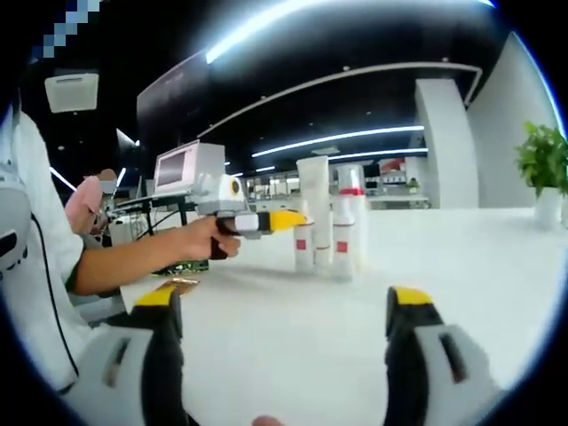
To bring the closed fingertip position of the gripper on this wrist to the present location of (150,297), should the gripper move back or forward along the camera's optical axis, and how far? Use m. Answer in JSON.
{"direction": "back", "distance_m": 0.047}

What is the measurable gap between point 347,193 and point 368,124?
4532 millimetres

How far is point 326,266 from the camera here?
0.307 m

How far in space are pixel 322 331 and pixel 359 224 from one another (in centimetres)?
16.8

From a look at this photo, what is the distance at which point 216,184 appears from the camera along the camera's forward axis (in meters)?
0.287

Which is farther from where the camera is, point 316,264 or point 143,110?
point 143,110

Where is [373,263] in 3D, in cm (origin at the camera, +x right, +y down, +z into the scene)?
(16.3, 9.3, 30.2)

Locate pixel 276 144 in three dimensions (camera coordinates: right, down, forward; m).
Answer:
(-0.205, -1.985, 5.244)

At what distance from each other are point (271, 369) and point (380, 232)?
532mm

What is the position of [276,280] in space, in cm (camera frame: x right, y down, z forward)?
(-1.1, 10.7, 27.5)

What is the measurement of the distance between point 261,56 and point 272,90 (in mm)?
865

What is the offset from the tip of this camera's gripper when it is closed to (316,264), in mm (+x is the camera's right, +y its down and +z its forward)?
(45, 36, 180)

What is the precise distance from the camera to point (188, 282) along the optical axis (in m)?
0.260

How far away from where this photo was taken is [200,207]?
29.1 centimetres

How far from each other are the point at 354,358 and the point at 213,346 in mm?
123

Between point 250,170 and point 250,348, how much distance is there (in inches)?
216.11

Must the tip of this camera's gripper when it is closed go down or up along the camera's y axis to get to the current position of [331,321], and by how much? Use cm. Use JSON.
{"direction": "down", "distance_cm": 5.8}

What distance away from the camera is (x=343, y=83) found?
2454 millimetres

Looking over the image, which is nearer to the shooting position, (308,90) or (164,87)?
(164,87)

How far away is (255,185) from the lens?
5.254 meters

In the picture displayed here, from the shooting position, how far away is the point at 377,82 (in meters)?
2.229

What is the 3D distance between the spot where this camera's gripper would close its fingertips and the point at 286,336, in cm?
6.6

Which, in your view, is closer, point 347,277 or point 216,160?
point 347,277

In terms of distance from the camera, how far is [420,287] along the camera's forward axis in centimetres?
18.7

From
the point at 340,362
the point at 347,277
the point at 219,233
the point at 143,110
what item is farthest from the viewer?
the point at 143,110

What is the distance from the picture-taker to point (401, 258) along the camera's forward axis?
29.8cm

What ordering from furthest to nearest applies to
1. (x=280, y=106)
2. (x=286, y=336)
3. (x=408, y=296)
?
(x=280, y=106), (x=286, y=336), (x=408, y=296)
